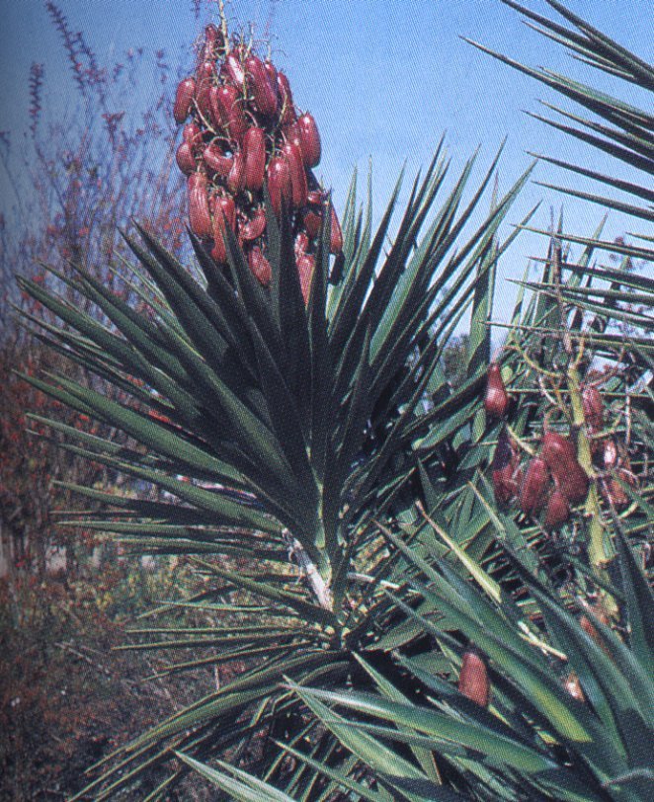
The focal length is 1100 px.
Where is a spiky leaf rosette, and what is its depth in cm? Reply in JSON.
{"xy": [278, 440], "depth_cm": 192.3}
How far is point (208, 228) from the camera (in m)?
2.037
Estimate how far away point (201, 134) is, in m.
2.125
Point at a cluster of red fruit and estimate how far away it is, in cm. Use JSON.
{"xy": [248, 155], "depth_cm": 200.4}
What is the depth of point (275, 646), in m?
1.961
